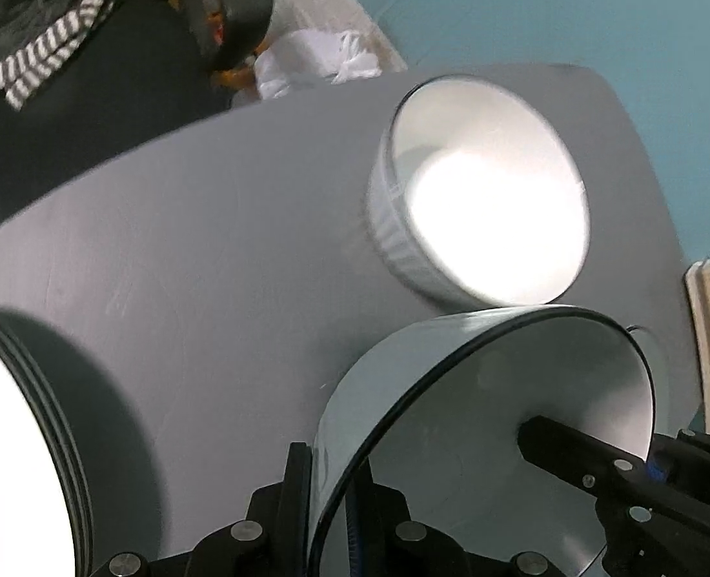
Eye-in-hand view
depth from camera for the black chair @ <37, 130> -> 13.2 inches
depth from camera for the grey round table @ <198, 279> -> 6.6 inches
depth from camera for point <3, 421> -> 4.5 inches
depth from camera for point <157, 160> -> 6.6 inches
depth from camera for point <295, 44> -> 22.9 inches
depth from camera for point <555, 166> -> 7.1 inches
Judging by depth only, is point <563, 526> nearer to the viewer than point <428, 561>? -> no
What distance is point <192, 341> from the camera at? -> 6.4 inches
